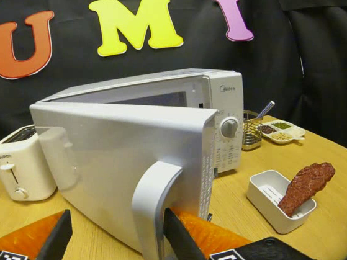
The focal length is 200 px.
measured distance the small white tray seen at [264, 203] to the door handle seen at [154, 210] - 0.268 m
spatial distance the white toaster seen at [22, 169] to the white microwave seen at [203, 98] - 0.397 m
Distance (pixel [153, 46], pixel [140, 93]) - 0.468 m
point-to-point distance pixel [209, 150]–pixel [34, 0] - 0.880 m
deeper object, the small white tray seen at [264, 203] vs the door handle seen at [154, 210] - The small white tray
